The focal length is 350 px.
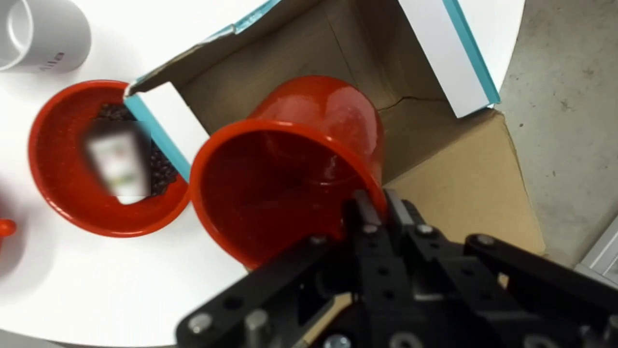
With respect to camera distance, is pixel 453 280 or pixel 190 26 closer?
pixel 453 280

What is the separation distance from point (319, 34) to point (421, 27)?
16.8cm

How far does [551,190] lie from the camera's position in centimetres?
138.3

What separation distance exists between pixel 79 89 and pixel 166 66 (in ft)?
0.508

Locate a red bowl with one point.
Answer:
(63, 159)

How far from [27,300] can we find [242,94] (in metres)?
0.394

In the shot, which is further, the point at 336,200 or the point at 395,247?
the point at 336,200

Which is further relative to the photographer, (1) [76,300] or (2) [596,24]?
(2) [596,24]

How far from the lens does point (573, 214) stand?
1420mm

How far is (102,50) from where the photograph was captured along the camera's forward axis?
0.395m

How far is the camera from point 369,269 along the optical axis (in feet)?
0.325

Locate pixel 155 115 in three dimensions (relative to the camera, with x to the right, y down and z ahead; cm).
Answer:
(-10.9, -4.3, 25.2)

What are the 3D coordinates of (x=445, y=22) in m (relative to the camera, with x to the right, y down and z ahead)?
(0.095, -0.107, 0.248)

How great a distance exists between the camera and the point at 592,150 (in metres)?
1.349

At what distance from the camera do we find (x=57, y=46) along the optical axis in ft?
1.083

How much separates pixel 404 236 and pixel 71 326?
535mm

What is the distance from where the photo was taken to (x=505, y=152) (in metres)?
0.244

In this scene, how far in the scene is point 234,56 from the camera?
39.6 cm
